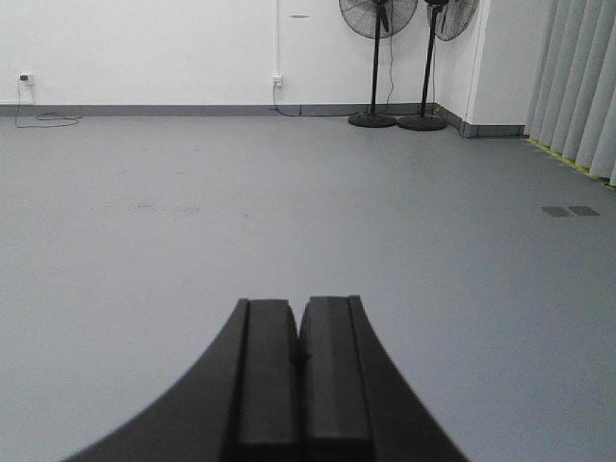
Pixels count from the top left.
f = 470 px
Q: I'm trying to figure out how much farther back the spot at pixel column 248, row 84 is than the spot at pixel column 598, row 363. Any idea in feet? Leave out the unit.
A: 9
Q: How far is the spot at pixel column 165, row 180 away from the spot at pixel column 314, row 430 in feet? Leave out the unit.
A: 9
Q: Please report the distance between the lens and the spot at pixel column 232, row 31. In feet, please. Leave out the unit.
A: 13
